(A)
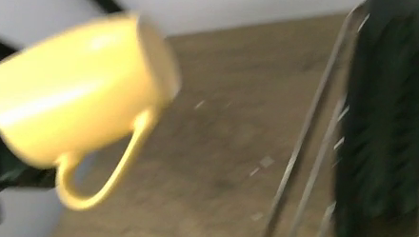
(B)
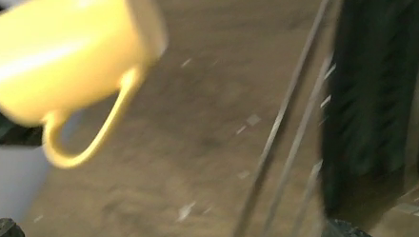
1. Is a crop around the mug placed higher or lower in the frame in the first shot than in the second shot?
Lower.
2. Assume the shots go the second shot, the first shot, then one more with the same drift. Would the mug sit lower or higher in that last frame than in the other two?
Lower.
